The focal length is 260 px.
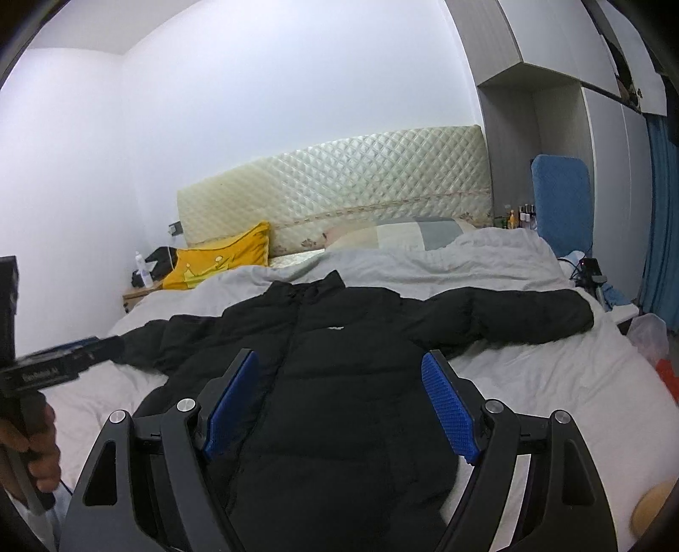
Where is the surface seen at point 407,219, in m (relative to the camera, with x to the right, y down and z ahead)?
(0.297, -0.270, 1.057)

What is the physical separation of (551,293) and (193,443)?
643 millimetres

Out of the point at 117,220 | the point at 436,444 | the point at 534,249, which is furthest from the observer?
the point at 117,220

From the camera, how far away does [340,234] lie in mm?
1081

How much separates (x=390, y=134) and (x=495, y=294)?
0.920m

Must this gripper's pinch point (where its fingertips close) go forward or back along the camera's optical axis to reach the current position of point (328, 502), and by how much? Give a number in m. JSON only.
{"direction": "forward", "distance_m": 0.055}

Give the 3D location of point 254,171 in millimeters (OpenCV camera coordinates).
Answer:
(-419, -565, 1184)

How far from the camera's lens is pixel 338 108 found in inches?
42.55

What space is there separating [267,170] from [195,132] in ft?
1.905

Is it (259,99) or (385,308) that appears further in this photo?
(259,99)

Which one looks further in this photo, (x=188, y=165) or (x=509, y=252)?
(x=188, y=165)

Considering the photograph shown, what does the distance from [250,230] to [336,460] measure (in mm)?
1159

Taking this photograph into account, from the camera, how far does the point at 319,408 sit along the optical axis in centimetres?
33.0

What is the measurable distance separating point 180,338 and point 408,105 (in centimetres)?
134.3

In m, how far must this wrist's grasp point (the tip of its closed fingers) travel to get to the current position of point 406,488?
0.189

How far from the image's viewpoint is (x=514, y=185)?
106.1cm

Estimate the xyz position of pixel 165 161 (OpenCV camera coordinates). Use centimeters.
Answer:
(-109.0, -77.0, 125.9)

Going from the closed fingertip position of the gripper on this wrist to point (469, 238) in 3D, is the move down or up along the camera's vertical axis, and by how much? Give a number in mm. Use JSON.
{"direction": "up", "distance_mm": 188}

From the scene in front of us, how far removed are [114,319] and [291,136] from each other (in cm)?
147.8

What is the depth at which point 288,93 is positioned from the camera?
1066 millimetres

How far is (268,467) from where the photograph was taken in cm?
22.7

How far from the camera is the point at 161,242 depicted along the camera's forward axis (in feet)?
4.928

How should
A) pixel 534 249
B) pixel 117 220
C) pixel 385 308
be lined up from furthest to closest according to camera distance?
pixel 117 220
pixel 534 249
pixel 385 308

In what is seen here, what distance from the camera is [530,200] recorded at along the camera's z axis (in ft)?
3.543

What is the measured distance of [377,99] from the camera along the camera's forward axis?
1043 millimetres

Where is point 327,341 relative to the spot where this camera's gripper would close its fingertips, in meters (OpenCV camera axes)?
(-0.020, 0.074, 0.364)
